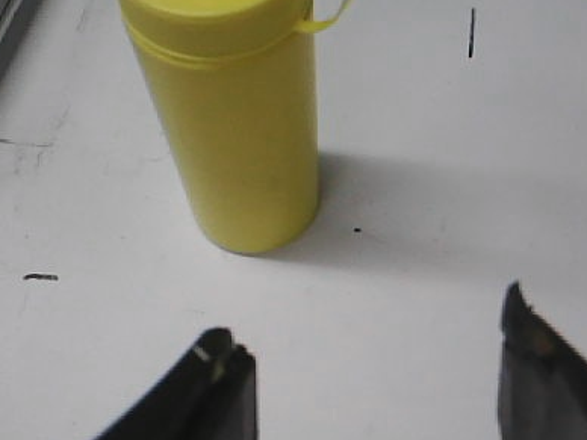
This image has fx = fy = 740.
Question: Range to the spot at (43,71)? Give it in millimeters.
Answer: approximately 416mm

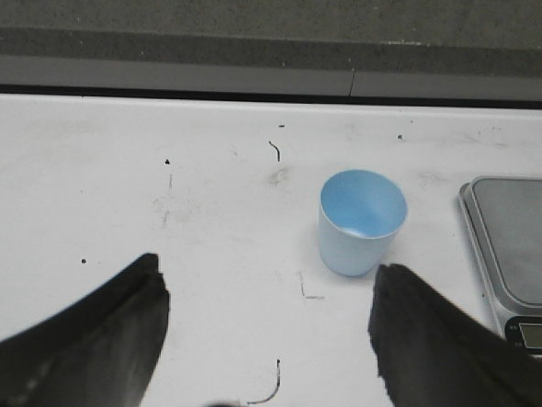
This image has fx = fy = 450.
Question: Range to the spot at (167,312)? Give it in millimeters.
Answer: approximately 111mm

